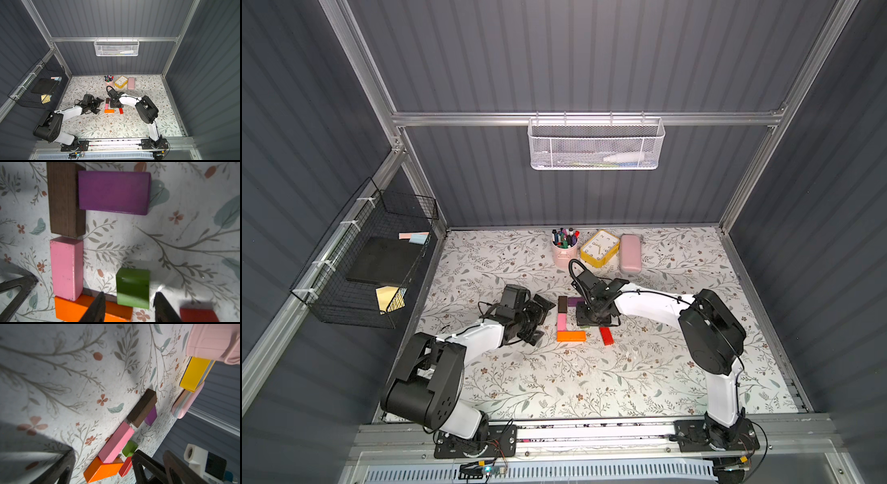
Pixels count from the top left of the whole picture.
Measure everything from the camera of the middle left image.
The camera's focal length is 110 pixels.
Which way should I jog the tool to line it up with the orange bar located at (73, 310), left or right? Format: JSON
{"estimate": "left"}
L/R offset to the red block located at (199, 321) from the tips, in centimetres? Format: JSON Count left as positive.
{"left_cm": -5.7}
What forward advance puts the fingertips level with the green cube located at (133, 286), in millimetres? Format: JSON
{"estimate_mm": 7}
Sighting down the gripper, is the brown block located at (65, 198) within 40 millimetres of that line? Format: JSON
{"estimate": false}
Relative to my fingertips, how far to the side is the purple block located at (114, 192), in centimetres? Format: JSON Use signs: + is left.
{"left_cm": 1.4}
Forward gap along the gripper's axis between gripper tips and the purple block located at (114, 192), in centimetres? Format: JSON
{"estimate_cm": 2.9}
